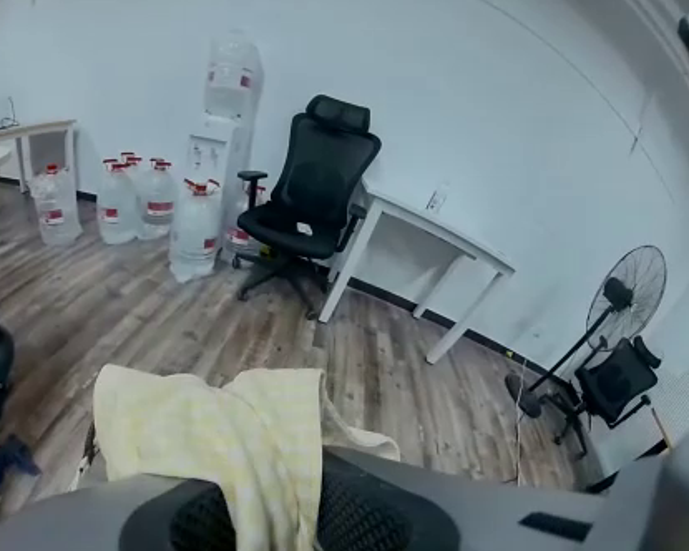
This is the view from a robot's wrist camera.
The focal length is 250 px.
is pixel 444,254 behind pixel 254,221 depth-wise yes
0.48 m: is pixel 155,299 farther than that from the camera? yes
What is the distance between the camera and pixel 263,249? Answer in a sentence. Looking through the camera, pixel 263,249 is about 1.85 m away.
Pixel 160,339 is how far from the camera? Answer in a sentence. The depth of pixel 160,339 is 0.94 m.
From the camera, how far is pixel 291,244? Answer in a sentence. The distance from the camera to pixel 291,244 is 1.23 m.
Please tell me the depth of pixel 98,131 as seen from the camera. Answer in a sentence. Along the camera's viewing axis, pixel 98,131 is 1.50 m out.
